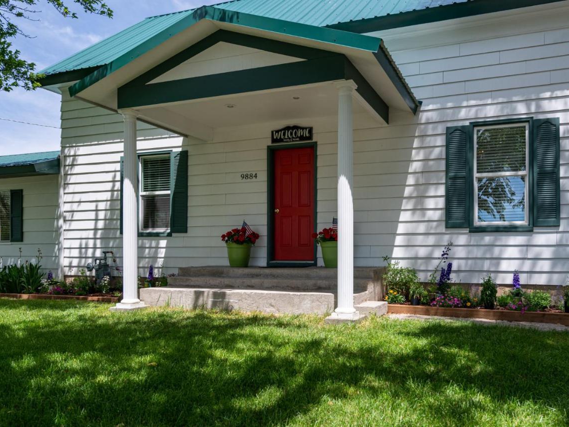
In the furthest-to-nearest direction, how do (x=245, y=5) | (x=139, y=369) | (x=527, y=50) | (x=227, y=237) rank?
(x=245, y=5) → (x=227, y=237) → (x=527, y=50) → (x=139, y=369)

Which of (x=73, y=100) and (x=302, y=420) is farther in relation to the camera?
(x=73, y=100)

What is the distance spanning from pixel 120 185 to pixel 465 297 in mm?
7010

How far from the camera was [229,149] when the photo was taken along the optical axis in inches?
365

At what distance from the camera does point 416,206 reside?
7.81 metres

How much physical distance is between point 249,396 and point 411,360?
159 centimetres

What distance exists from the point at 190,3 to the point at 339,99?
14524 mm

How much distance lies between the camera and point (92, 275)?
1032 centimetres

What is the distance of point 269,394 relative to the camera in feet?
11.3

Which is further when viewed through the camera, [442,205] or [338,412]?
[442,205]

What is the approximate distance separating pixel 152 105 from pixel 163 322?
314cm

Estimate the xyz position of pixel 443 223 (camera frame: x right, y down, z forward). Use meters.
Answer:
(2.48, 0.15, 7.63)

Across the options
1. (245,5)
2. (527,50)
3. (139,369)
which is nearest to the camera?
(139,369)

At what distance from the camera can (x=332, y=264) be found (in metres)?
7.87

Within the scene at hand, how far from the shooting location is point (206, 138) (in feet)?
30.5

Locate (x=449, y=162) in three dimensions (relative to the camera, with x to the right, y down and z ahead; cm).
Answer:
(256, -79, 758)

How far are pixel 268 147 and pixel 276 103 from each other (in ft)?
4.33

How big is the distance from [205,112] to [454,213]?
14.2ft

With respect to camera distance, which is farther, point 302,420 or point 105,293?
point 105,293

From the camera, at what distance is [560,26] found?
23.1 feet

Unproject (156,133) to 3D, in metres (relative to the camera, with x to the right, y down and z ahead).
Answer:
(-2.56, -1.59, 9.91)

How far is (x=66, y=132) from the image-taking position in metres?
10.8

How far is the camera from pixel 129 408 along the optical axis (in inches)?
126
